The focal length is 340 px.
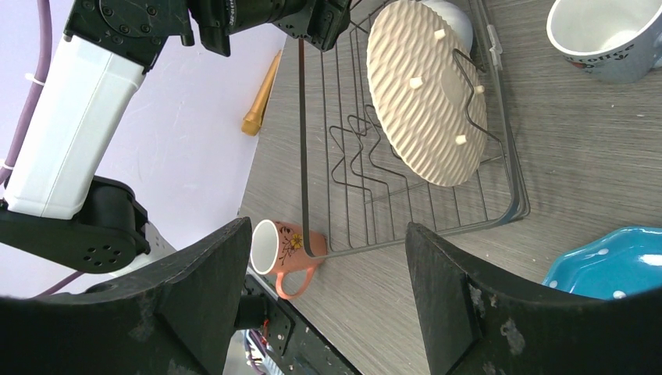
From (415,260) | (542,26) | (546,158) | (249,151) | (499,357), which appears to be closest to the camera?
(499,357)

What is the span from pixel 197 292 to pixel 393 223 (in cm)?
38.4

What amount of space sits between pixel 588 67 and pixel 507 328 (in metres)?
0.276

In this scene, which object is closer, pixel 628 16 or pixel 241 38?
pixel 628 16

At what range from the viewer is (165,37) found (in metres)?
0.258

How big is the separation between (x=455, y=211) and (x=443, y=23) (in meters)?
0.201

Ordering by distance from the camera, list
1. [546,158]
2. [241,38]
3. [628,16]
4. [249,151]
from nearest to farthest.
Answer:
[628,16] → [546,158] → [241,38] → [249,151]

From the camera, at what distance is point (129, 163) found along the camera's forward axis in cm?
73.6

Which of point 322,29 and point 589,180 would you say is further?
point 322,29

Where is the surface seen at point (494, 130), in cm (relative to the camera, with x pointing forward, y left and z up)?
(37.1, -17.9, 6.5)

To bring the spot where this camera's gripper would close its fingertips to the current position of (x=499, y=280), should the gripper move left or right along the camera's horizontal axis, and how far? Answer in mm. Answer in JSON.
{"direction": "right", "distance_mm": 44}

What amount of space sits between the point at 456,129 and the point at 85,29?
0.993 feet

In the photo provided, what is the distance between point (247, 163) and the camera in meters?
0.899

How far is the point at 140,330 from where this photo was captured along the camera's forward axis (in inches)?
2.57

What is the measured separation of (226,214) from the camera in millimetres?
899

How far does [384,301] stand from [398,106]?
0.276 m

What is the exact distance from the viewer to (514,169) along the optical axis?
32.3 centimetres

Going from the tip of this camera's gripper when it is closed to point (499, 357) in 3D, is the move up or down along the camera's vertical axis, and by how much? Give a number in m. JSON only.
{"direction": "down", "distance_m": 0.017}

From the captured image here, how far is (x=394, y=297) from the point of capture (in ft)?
1.429

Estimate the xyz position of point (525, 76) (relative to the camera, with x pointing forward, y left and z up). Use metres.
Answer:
(0.355, -0.204, 0.119)

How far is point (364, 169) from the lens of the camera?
518 mm

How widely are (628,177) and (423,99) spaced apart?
181 millimetres

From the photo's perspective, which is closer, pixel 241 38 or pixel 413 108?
pixel 413 108

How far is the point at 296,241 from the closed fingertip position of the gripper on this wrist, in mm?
362

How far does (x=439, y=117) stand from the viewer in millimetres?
296

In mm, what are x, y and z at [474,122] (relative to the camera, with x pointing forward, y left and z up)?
(324, -136, 64)

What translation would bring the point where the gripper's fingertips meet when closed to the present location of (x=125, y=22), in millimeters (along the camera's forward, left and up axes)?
(88, 145, 135)
